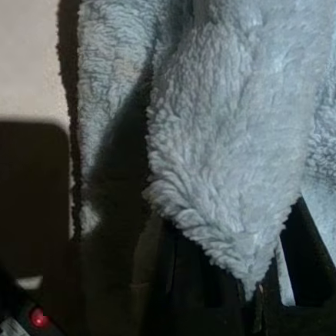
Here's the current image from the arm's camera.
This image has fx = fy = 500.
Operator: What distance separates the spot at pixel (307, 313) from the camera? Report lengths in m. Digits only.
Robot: 0.080
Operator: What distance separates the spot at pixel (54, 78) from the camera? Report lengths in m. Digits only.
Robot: 0.156
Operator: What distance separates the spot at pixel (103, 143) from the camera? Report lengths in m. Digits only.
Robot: 0.123
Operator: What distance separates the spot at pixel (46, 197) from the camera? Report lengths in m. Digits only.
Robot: 0.155
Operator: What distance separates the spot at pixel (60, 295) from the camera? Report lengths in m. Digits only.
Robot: 0.155
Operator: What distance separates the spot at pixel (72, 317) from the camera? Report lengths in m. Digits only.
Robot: 0.156
